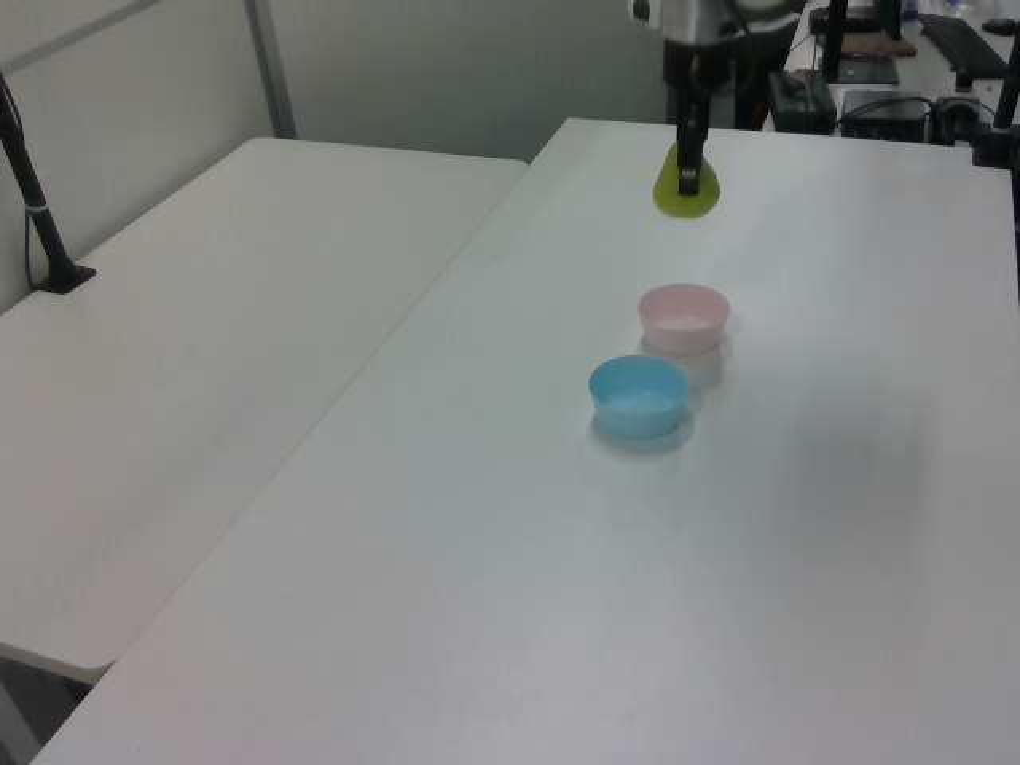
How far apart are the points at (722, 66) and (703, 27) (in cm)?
5.6
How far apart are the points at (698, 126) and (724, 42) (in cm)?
9.5
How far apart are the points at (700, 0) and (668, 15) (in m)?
0.04
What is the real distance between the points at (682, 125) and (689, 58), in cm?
6.9
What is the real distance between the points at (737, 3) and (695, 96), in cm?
16.7
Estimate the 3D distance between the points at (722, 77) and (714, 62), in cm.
2.3
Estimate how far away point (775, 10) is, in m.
0.88
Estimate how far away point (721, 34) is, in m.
1.01
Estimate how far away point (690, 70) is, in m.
1.04
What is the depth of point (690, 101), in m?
1.06
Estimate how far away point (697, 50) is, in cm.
106.0
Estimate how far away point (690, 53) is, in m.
1.03
